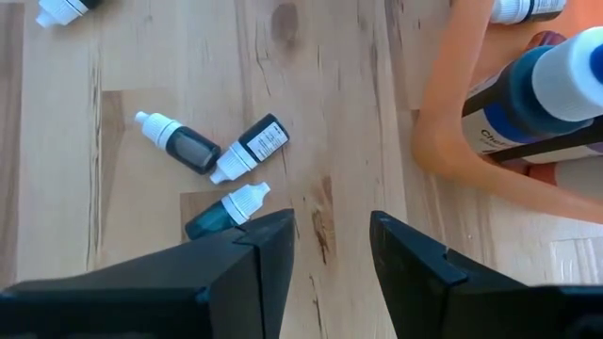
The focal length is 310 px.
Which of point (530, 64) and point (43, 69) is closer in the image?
point (530, 64)

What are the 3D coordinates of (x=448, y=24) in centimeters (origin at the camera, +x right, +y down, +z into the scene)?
(8.9, -9.3, 19.3)

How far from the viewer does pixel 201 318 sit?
0.119ft

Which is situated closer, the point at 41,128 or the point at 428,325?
the point at 428,325

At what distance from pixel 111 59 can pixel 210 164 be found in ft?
0.292

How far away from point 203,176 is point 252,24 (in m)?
0.097

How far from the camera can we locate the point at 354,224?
177 millimetres

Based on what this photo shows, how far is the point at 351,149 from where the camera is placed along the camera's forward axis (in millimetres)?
182

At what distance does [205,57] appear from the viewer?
182mm

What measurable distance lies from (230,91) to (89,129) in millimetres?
82

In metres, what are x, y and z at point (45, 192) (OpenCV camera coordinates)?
(-0.145, 0.012, 0.166)

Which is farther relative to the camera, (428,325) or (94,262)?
(94,262)

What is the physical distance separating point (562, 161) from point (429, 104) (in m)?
0.074

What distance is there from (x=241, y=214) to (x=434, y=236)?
0.113 m

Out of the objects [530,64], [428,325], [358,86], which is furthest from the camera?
[358,86]

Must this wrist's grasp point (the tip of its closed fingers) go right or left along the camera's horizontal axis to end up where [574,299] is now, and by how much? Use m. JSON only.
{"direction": "right", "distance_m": 0.020}

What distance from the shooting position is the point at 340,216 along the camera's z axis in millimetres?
177

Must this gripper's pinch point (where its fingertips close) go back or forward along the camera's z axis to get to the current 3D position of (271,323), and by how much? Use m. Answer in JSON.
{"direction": "back", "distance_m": 0.037}

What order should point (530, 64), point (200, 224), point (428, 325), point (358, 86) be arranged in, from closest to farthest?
1. point (428, 325)
2. point (530, 64)
3. point (200, 224)
4. point (358, 86)

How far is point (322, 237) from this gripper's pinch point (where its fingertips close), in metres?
0.069

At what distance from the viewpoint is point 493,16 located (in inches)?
7.31

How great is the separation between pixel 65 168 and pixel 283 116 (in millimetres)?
125

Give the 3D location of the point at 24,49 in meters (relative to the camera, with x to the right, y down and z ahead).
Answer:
(-0.163, -0.070, 0.174)

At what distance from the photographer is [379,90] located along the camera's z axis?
0.614 ft

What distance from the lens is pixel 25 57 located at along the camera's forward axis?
0.173 meters

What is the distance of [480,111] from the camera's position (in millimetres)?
129

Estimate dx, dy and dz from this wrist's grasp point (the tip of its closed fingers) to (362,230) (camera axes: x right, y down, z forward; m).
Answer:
(0.021, 0.016, 0.068)
